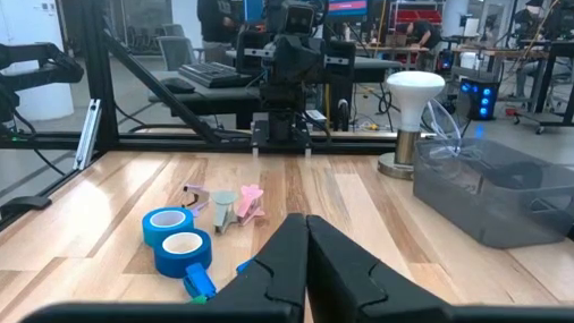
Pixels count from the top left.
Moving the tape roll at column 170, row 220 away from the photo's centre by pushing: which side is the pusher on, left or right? right
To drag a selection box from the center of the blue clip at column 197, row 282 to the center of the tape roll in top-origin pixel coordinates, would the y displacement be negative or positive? negative
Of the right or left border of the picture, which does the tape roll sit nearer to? left
